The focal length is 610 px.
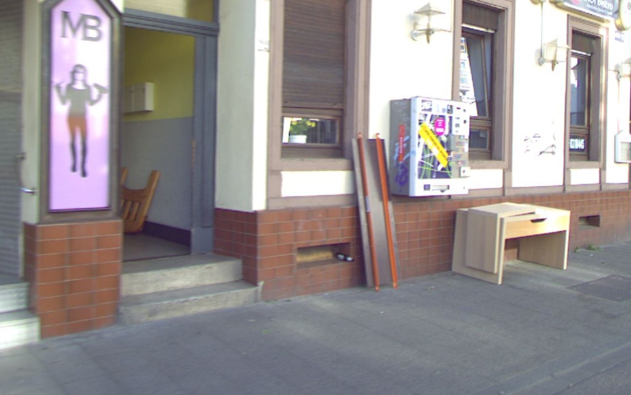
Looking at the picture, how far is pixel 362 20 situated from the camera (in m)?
6.40

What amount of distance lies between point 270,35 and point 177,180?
7.21 feet

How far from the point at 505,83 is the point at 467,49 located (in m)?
1.05

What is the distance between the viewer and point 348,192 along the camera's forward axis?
6402 mm

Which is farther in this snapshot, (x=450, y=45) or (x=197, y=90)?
(x=450, y=45)

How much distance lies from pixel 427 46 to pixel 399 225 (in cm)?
206

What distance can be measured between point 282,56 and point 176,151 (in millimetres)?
1834

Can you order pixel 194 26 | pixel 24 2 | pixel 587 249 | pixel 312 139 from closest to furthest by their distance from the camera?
pixel 24 2 < pixel 194 26 < pixel 312 139 < pixel 587 249

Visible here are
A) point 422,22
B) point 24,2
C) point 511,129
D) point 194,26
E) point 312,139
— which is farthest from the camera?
point 511,129

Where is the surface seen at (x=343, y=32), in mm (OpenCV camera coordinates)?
(289, -1676, 6397)

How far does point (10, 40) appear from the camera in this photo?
4760 millimetres

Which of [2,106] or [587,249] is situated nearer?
[2,106]

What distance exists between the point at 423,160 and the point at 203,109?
235 cm

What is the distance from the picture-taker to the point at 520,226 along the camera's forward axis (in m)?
7.03

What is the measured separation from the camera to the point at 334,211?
618 centimetres

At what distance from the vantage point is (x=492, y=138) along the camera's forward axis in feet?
27.2

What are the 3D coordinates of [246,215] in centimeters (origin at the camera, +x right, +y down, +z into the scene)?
(-64, 16, 573)

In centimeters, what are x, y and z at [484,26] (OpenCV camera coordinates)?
(225, -219, 802)

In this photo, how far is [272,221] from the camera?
5.69 meters

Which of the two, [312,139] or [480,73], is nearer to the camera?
[312,139]

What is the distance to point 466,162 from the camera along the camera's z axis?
7427 millimetres

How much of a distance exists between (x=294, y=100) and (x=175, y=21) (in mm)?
1351

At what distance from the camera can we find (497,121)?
8248 mm
